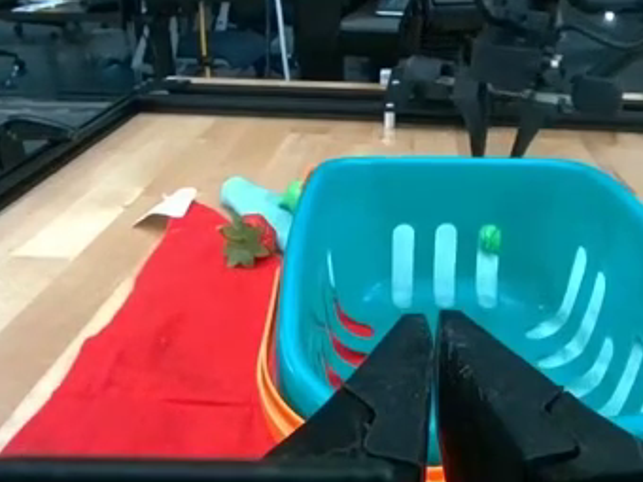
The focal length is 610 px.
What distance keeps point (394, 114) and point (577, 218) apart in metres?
0.400

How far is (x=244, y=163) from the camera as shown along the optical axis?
1.957ft

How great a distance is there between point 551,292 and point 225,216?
26.2cm

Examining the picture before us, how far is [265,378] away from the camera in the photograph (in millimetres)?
197

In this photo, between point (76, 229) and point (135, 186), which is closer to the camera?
point (76, 229)

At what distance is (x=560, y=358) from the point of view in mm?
324

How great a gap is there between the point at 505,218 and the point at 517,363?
300mm

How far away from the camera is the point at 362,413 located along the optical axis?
6.6 cm

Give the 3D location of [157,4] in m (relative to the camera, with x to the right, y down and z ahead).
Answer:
(-0.294, -0.429, 1.131)

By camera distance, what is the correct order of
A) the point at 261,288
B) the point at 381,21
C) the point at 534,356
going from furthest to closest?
the point at 381,21
the point at 261,288
the point at 534,356

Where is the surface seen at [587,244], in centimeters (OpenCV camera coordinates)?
(14.5, 0.2, 32.1)

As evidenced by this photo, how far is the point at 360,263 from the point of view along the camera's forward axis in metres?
0.371

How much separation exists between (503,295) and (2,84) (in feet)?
13.053

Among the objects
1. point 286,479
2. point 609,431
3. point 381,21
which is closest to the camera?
point 286,479

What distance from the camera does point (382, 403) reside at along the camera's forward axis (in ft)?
0.224

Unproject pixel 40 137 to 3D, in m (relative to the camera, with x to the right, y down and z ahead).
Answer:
(-0.271, -0.101, 0.618)

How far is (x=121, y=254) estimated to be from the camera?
17.54 inches

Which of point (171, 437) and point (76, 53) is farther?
point (76, 53)

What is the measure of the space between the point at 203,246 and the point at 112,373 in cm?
13.3

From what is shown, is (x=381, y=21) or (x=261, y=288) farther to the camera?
(x=381, y=21)

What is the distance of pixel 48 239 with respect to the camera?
468 millimetres

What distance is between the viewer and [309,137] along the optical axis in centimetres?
66.5

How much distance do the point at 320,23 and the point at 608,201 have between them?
797 mm
